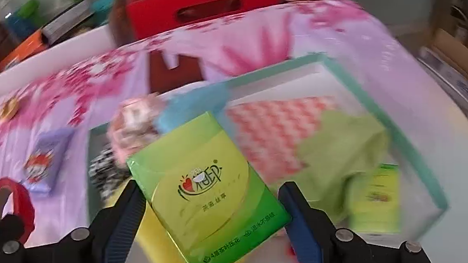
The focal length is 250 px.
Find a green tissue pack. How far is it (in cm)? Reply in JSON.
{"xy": [208, 197], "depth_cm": 9.8}
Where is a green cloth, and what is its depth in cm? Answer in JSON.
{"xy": [347, 149], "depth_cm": 16.9}
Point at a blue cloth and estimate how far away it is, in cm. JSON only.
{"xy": [185, 106], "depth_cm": 17.0}
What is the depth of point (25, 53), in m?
0.43
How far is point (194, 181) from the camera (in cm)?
10.2
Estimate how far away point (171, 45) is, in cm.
40.4
